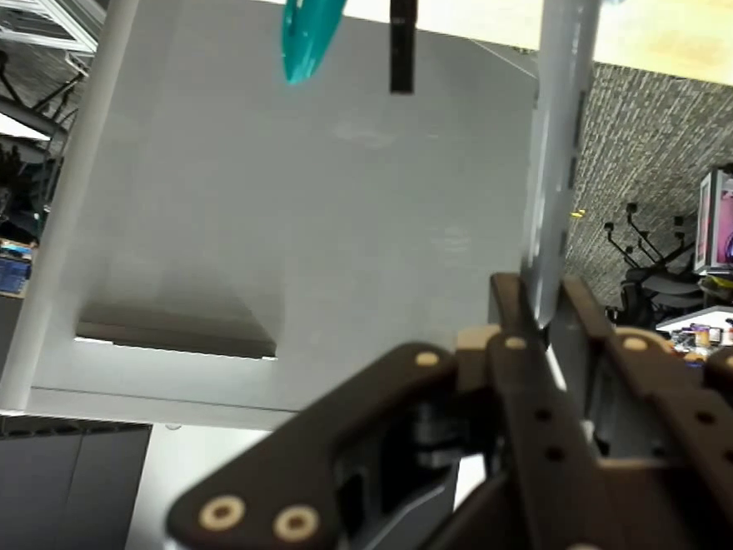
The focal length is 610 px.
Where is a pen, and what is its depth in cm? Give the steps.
Location: (544, 211)
Endpoints: (530, 135), (581, 139)
Span in the image = sqrt((581 - 530)^2 + (139 - 135)^2) = 51 px
Real span: about 1.1 cm
Depth = focal length * real span / span in the image = 610 * 1.1 / 51 = 13.2 cm
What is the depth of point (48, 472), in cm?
614.3
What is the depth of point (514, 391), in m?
0.10
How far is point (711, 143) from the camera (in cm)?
267.2
